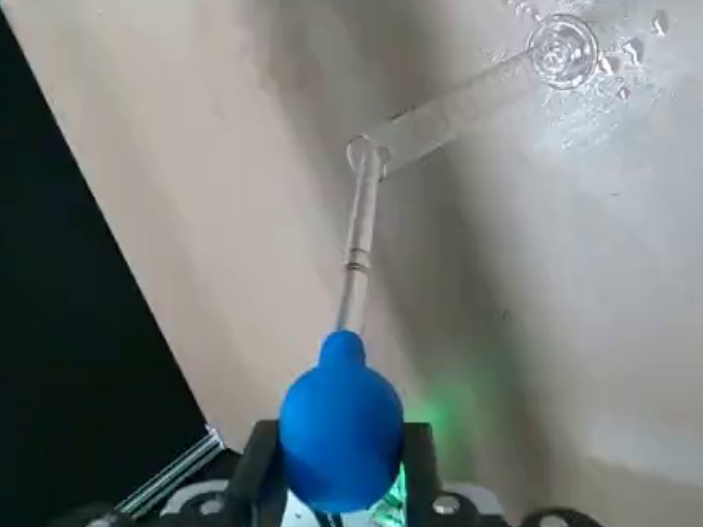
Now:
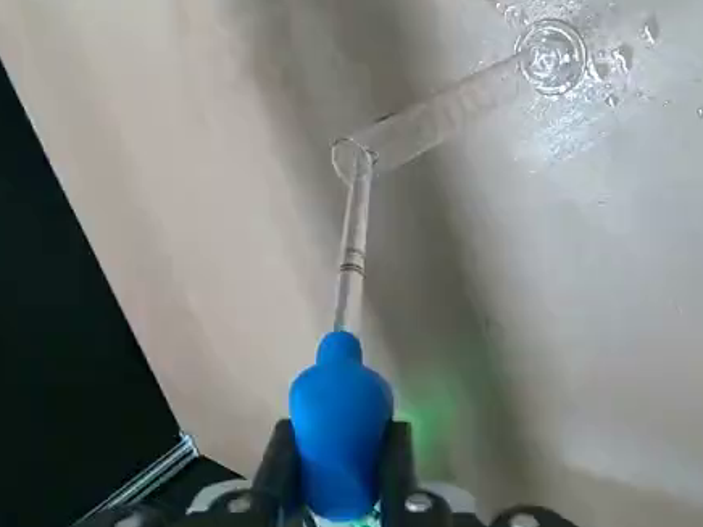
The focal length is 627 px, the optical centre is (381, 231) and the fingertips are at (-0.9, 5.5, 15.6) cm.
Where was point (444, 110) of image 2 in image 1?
[456, 106]
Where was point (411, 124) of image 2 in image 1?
[423, 121]
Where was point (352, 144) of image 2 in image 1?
[365, 142]
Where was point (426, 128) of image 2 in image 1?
[438, 124]
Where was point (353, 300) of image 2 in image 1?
[357, 299]
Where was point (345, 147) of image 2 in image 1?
[358, 145]
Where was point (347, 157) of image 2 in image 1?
[358, 155]
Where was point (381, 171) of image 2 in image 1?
[394, 168]
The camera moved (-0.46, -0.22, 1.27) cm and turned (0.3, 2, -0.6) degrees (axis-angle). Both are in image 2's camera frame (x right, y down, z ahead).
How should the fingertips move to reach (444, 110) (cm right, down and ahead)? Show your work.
In image 1: (456, 106)
Lens distortion: small
Without the rotation = (456, 106) rotated by (-0.3, -2, 0.6) degrees = (435, 111)
Disparity in x = 435 − 444 = -9 px, too small to triangulate
Depth by eye ≈ 38.5 cm
Right of the camera = (x − centre x) × depth / focal length = (444 − 381) × 38.5 / 627 = 3.9 cm
Down from the camera = (y − centre y) × depth / focal length = (110 − 231) × 38.5 / 627 = -7.4 cm
From the fingertips = (right, down, depth) − fingertips = (3.9, -7.4, 38.5) − (-0.9, 5.5, 15.6) = (4.8, -12.9, 22.9) cm
Between the fingers? no
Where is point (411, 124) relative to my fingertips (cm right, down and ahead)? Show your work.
In image 1: (423, 121)
Lens distortion: small
Without the rotation = (423, 121) rotated by (-0.3, -2, 0.6) degrees = (402, 125)
Disparity in x = 402 − 411 = -9 px, too small to triangulate
Depth by eye ≈ 35.9 cm
Right of the camera = (x − centre x) × depth / focal length = (411 − 381) × 35.9 / 627 = 1.7 cm
Down from the camera = (y − centre y) × depth / focal length = (124 − 231) × 35.9 / 627 = -6.1 cm
From the fingertips = (right, down, depth) − fingertips = (1.7, -6.1, 35.9) − (-0.9, 5.5, 15.6) = (2.6, -11.6, 20.3) cm
Between the fingers? no
